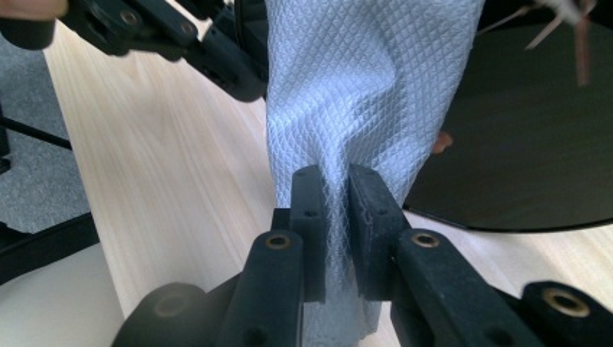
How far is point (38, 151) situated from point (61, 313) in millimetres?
1030

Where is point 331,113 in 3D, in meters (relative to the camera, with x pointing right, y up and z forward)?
(0.007, 0.017, 0.091)

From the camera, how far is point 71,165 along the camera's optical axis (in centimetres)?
100.4

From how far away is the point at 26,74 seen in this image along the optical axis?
3.789ft

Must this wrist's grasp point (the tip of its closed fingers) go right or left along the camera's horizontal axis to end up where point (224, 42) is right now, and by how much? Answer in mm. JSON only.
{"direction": "left", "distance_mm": 54}

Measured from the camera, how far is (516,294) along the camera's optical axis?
0.194m

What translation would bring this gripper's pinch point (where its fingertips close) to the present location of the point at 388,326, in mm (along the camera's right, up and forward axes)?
(42, -88, 82)

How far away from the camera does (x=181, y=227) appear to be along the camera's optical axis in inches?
8.96

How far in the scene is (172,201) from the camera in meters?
0.235

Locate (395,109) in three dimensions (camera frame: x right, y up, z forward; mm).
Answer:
(27, 19, 94)

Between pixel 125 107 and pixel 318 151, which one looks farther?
pixel 125 107

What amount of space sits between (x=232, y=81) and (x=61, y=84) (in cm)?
20.8

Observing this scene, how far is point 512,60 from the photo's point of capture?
248 millimetres

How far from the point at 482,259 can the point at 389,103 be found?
16.2 centimetres

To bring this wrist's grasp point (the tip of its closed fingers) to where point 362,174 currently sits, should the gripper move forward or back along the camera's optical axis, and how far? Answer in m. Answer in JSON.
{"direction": "back", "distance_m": 0.023}

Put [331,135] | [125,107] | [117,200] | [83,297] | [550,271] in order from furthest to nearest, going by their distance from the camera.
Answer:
[83,297] → [125,107] → [117,200] → [550,271] → [331,135]

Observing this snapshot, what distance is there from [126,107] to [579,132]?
0.355m

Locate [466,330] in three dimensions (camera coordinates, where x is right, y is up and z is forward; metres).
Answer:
(0.024, -0.023, 0.046)

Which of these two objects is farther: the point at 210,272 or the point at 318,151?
the point at 210,272

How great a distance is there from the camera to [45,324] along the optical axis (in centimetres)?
28.5

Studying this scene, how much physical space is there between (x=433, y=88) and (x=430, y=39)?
14 mm

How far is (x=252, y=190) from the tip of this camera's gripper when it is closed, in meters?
0.129

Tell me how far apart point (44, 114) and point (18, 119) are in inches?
3.75

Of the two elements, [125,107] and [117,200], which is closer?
[117,200]

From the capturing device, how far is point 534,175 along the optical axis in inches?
8.52

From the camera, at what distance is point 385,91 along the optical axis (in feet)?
0.299

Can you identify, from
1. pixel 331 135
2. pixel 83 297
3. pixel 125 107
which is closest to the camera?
pixel 331 135
